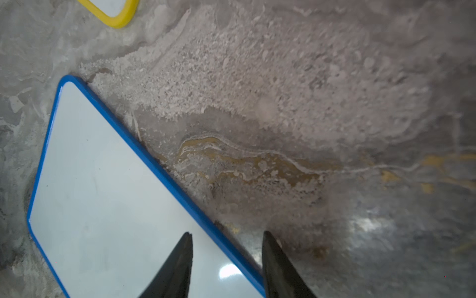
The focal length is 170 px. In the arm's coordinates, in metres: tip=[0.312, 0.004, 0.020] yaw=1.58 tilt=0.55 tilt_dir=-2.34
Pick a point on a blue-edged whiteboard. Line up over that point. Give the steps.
Blue-edged whiteboard: at (111, 213)
Spot straight below the gripper: (236, 231)
Error right in the picture ≈ -0.120 m
Error up in the picture ≈ -0.012 m (measured in the arm's xy plane; from this camera angle, the point appears above the landing spot)
Picture right, in the arm's axes = (cos(yaw), sin(yaw)) = (cos(1.58), sin(1.58)) = (-0.009, 1.000)
Picture up, in the arm's axes = (-sin(yaw), cos(yaw)) = (-1.000, -0.009)
Move = error right * picture right + error up * picture up = -0.120 * (-0.009, 1.000) + (-0.012) * (-1.000, -0.009) = (0.013, -0.120) m
Target = tip + move = (0.312, 0.004) + (0.013, -0.120) = (0.325, -0.116) m
Distance to move = sqrt(0.013^2 + (-0.120)^2) = 0.121 m
Lined up to begin with (within 0.02 m)? 0.121 >= 0.02, so no
